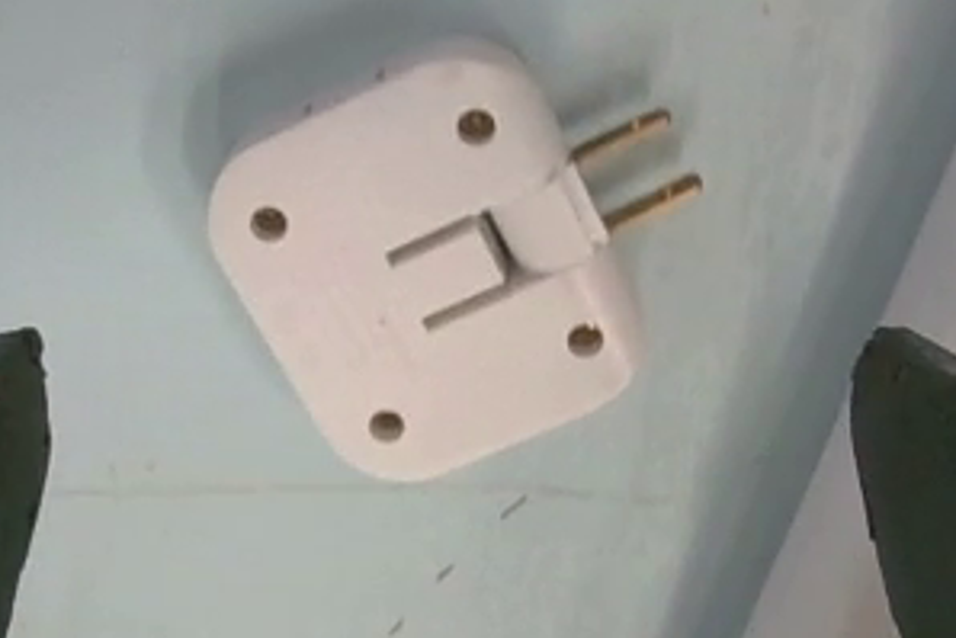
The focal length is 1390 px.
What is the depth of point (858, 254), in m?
0.233
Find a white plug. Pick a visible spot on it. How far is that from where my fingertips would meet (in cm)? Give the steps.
Where the fingertips would meet: at (444, 374), depth ~ 14.9 cm
White plug: at (415, 229), depth ~ 21.6 cm
Ahead = object depth - fingertip depth = 21.6 - 14.9 = 6.7 cm
Right of the fingertips ~ -0.5 cm
Down from the fingertips ~ -1.4 cm
Distance = sqrt(ahead**2 + right**2 + down**2) = sqrt(6.7**2 + (-0.5)**2 + (-1.4)**2) = 6.9 cm
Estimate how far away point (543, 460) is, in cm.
24.8
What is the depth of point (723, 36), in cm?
22.0
